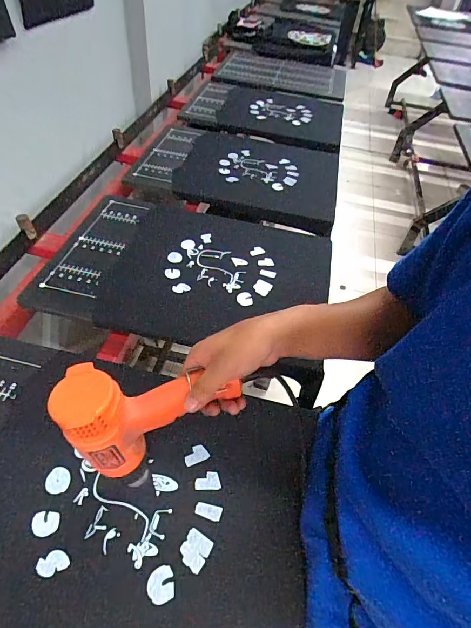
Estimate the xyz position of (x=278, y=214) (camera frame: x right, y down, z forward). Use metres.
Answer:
(0.128, -0.296, 1.088)

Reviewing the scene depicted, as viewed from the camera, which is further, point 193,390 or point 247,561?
point 247,561

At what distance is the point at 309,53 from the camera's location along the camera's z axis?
193.2 centimetres

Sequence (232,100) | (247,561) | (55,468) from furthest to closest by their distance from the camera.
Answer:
(232,100), (55,468), (247,561)

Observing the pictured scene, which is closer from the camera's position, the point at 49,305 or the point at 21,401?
the point at 21,401

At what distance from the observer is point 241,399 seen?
0.403m

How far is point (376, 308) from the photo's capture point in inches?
17.06

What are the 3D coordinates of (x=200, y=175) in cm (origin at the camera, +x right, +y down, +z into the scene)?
(-10.7, -42.6, 113.1)

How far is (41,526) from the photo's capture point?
1.553ft

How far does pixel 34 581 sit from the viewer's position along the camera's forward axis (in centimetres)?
43.6

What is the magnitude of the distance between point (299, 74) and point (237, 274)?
1.538 m

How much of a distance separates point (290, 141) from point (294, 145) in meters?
0.029

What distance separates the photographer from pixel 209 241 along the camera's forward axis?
2.905 ft

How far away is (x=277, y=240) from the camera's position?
2.972 feet

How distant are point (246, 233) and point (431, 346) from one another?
57.7 centimetres

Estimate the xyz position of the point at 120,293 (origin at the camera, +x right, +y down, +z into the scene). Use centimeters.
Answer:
(-23.7, -4.3, 75.9)

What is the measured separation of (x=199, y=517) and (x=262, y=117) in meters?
1.442

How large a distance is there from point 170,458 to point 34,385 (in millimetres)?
260

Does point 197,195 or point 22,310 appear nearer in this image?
point 22,310

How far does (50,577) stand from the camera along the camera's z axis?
0.440 m

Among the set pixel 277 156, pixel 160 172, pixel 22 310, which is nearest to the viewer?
pixel 22 310

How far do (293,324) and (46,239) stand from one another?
2.351 feet

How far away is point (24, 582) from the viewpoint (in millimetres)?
435
